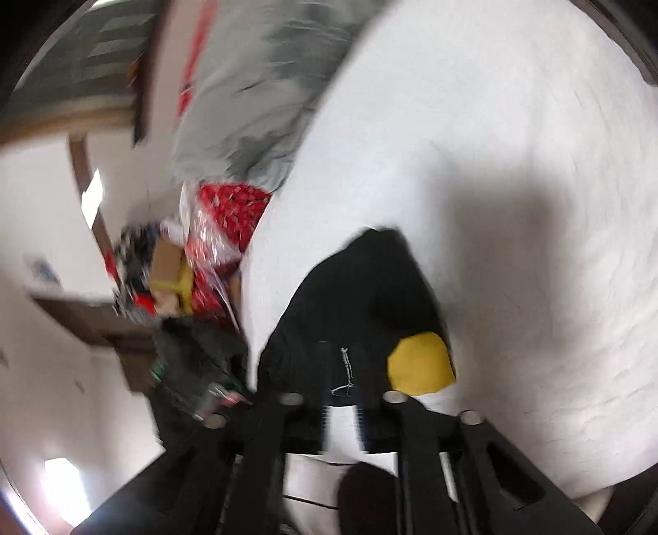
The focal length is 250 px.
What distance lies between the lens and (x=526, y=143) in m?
0.10

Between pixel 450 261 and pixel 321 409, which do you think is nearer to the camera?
pixel 321 409

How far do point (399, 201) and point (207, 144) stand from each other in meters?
0.38

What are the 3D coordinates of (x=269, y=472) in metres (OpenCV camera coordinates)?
(-0.017, 0.048, 0.049)

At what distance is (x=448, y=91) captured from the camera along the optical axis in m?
0.14

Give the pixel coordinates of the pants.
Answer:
(362,296)

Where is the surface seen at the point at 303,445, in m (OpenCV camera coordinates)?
(-0.011, 0.053, 0.070)

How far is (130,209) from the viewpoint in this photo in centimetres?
81.7

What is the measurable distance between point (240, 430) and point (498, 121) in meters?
0.21

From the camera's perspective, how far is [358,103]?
0.819 feet

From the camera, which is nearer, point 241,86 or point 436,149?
point 436,149

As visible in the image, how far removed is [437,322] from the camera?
154mm

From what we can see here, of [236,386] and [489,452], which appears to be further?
[236,386]

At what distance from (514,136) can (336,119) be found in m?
0.26

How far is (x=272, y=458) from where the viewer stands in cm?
5.4

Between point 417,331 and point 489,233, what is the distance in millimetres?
77

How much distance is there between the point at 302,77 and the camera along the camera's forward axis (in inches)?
11.87

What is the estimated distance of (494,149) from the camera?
119 mm
